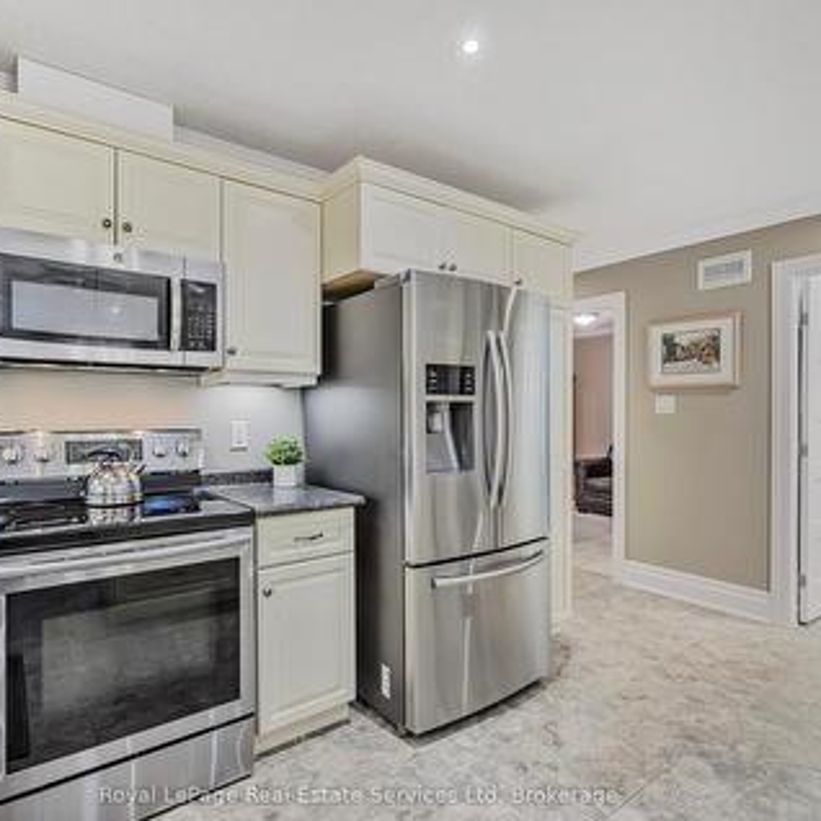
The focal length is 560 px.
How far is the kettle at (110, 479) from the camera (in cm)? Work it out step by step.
Edge pixels: (84, 484), (141, 484)
True size ≈ 21.1 cm
Apparent size = 141 - 84 = 57 px
Depth = focal length * true size / apparent size = 560 * 21.1 / 57 = 207.3 cm
